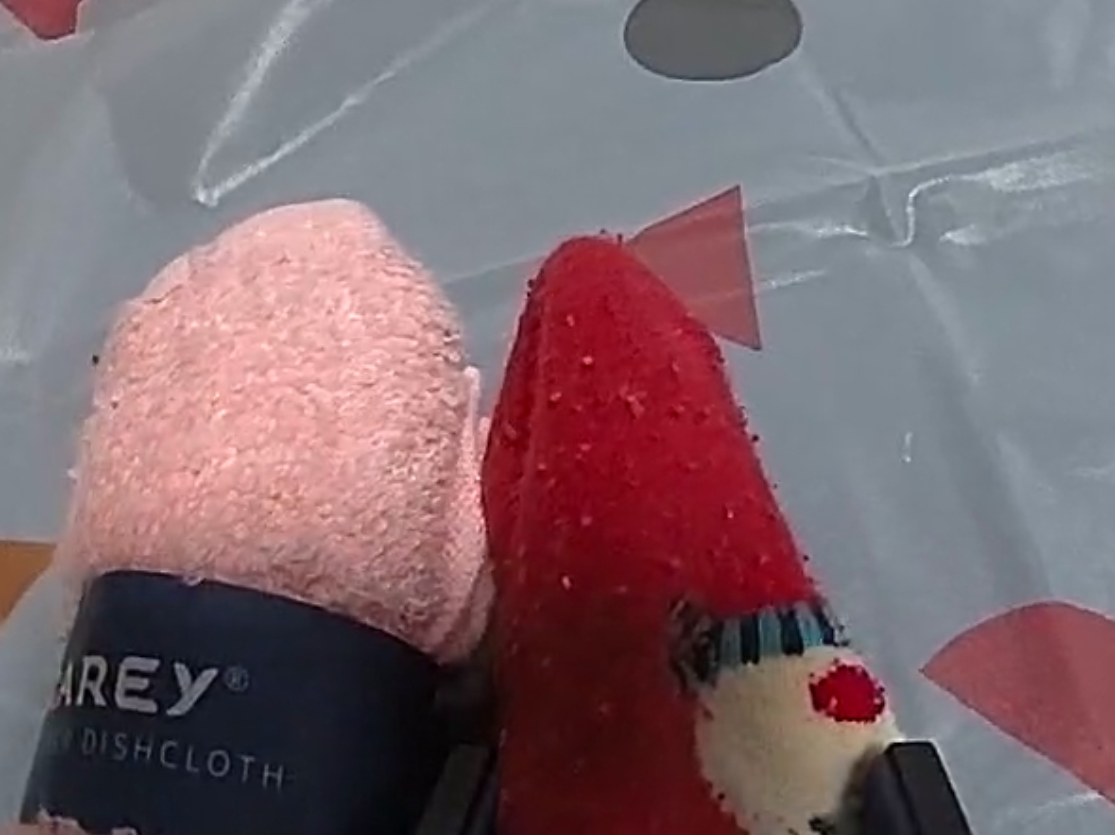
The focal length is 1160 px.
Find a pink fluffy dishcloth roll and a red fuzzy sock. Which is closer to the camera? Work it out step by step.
Pink fluffy dishcloth roll: at (288, 399), depth ≈ 12.0 cm
Red fuzzy sock: at (696, 722), depth ≈ 9.9 cm
Compare the depths: 9.9 < 12.0
Answer: red fuzzy sock
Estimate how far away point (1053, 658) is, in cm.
13.4
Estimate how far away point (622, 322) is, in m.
0.113
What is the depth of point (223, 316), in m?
0.125
